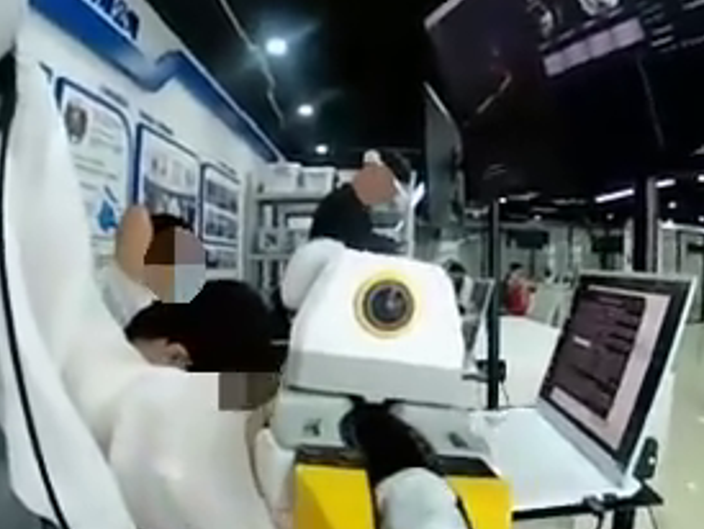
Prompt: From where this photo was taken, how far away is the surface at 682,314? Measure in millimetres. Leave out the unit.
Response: 494

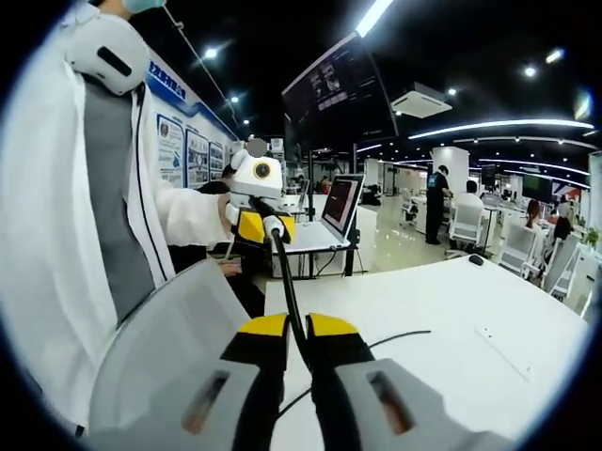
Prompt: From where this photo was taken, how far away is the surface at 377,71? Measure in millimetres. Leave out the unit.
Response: 390

